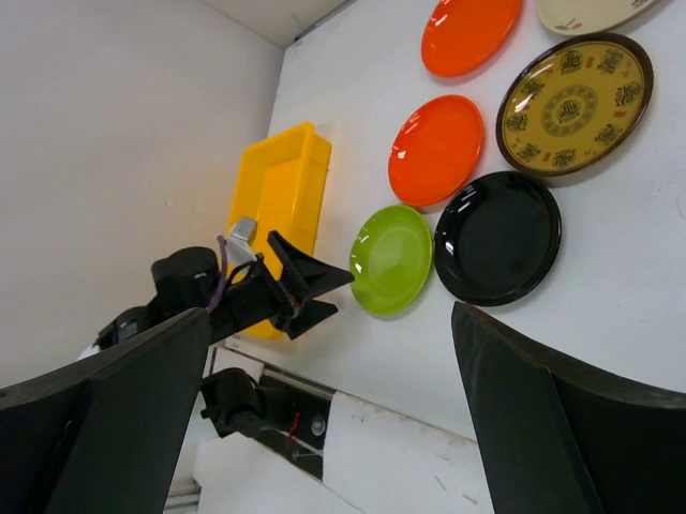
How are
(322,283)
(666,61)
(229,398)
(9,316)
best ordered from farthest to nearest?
(9,316), (229,398), (322,283), (666,61)

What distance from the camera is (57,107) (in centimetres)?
74.0

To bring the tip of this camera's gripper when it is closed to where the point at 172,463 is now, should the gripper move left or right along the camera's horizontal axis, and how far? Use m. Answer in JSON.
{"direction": "left", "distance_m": 0.043}

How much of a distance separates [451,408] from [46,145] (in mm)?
779

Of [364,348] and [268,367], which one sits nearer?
[364,348]

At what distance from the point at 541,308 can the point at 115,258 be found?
0.733m

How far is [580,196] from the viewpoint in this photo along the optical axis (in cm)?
40.8

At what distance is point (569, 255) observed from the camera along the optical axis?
40.4 cm

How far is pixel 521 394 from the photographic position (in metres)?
0.091

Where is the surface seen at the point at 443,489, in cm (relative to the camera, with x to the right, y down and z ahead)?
(10.5, 24.5, 44.8)

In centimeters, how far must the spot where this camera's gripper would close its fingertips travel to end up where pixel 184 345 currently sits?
4.9

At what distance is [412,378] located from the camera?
0.513m

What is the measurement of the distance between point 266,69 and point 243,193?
344 millimetres

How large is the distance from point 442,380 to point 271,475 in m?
0.369

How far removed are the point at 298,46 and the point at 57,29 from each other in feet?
1.493

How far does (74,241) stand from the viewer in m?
0.750

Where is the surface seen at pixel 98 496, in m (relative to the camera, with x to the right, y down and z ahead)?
(-0.049, 0.047, 0.083)

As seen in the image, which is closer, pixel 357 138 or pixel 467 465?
pixel 467 465

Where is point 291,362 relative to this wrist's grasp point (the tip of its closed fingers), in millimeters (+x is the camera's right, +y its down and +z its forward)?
(-85, 151, 555)

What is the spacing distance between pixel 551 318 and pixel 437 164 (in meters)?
0.243

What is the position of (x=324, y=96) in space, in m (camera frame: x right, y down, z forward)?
(-0.040, -0.311, 0.805)

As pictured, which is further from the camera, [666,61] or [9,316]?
[9,316]

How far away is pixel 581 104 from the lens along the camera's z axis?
1.389 ft

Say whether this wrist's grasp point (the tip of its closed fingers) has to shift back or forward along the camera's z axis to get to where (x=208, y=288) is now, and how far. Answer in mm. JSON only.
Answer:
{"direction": "forward", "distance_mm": 307}

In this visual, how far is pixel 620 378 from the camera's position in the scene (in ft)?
0.267

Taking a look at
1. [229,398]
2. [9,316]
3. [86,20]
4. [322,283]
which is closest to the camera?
[322,283]

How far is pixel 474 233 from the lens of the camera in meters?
0.485
